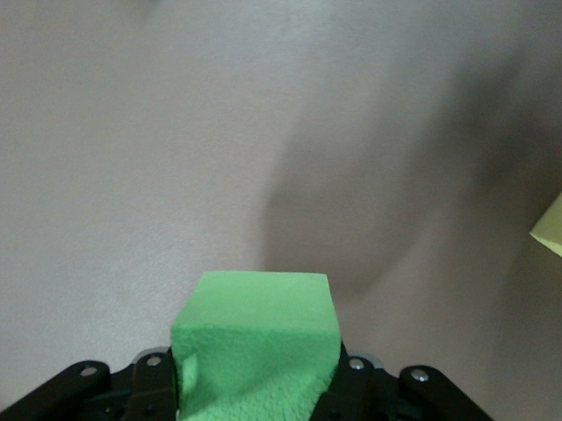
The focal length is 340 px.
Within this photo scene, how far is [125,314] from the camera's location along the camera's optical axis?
22.7 cm

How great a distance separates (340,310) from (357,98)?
0.434 feet

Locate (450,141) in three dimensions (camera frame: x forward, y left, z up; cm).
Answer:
(20.2, -10.0, 4.3)

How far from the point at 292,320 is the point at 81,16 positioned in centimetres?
20.9

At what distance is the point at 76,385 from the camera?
100 mm

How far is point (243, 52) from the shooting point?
0.197 meters

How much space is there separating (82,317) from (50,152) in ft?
0.362

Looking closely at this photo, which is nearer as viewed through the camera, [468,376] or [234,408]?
[234,408]

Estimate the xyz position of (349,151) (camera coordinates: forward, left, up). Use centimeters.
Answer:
(20.4, -4.0, 3.8)

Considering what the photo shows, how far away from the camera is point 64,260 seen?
222mm

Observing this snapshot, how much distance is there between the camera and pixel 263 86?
200 mm

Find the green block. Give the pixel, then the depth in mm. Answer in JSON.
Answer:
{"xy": [255, 346], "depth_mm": 115}

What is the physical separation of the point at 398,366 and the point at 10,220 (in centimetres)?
27.2

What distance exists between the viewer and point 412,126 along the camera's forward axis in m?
0.201

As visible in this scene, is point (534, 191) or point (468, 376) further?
point (468, 376)

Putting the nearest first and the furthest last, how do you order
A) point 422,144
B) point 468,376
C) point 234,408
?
point 234,408 < point 422,144 < point 468,376

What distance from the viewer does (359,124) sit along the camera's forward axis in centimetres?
20.2

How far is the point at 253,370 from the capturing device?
116 millimetres
